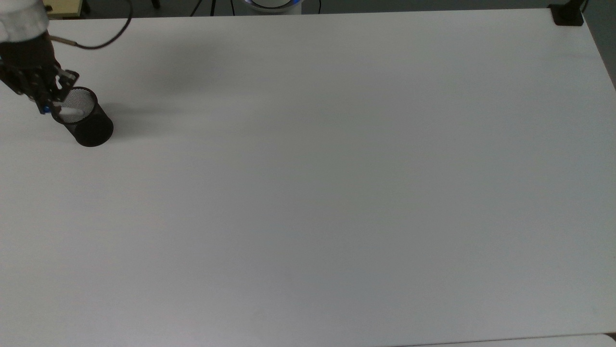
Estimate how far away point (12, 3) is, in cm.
56.9
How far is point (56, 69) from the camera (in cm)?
69.3
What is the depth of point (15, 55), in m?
0.631
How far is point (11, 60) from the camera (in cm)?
63.8
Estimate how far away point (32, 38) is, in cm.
63.4
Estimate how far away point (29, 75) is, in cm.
69.4
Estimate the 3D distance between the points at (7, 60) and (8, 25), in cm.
7.6
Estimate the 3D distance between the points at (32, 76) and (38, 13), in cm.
12.9
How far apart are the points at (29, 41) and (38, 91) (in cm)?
13.1
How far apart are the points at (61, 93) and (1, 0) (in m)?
0.184
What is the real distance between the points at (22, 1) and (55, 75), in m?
0.139
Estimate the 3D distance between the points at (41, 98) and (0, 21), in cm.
19.0
